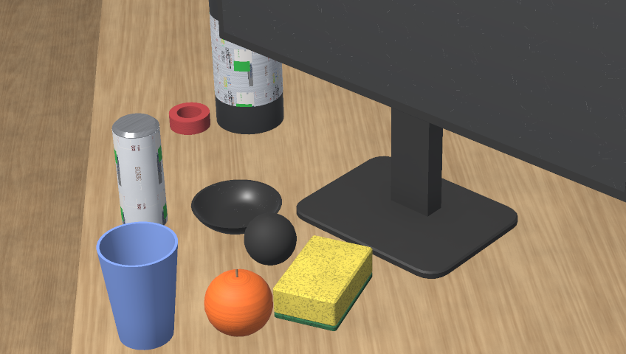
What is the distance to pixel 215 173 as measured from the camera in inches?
73.43

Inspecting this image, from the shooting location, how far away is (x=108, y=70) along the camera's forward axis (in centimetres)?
210.9

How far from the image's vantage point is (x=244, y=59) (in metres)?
1.89

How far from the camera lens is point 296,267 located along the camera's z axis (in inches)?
63.85

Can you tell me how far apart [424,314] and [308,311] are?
4.93 inches

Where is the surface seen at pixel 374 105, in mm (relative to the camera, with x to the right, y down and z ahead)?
(81, -95, 2004)

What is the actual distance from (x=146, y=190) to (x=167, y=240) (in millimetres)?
172

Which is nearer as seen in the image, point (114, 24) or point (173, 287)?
point (173, 287)

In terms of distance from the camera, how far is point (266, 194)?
70.37 inches

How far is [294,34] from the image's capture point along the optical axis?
1.77 meters

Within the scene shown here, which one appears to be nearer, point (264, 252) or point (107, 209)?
point (264, 252)

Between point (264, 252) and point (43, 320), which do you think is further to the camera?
point (43, 320)

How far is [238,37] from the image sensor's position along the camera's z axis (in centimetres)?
184.2

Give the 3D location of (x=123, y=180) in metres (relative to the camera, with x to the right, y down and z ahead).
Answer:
(-0.214, 0.004, 1.719)

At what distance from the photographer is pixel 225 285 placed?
1554mm

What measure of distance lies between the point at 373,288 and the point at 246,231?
155 mm

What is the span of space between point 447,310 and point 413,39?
11.52 inches
